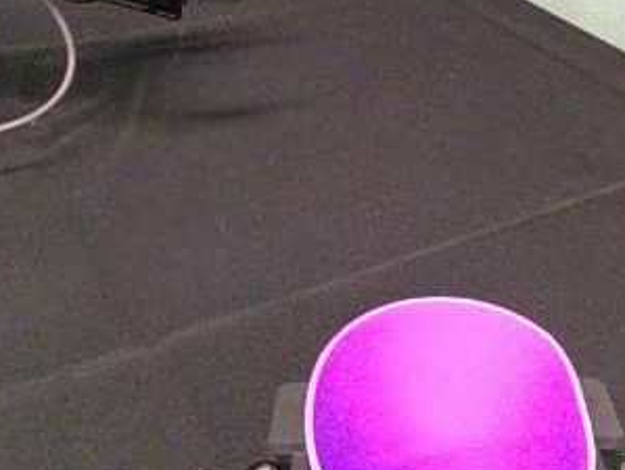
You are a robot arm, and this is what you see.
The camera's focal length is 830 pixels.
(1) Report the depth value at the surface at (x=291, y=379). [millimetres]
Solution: Roughly 289 mm.
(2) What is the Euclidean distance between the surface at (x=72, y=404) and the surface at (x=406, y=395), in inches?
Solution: Somewhere around 6 in.
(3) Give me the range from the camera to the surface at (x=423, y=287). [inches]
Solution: That's 13 in.
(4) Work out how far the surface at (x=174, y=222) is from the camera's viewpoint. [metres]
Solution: That's 0.36 m.
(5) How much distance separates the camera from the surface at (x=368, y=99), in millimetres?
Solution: 459 mm, roughly.
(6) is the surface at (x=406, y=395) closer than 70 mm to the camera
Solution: no
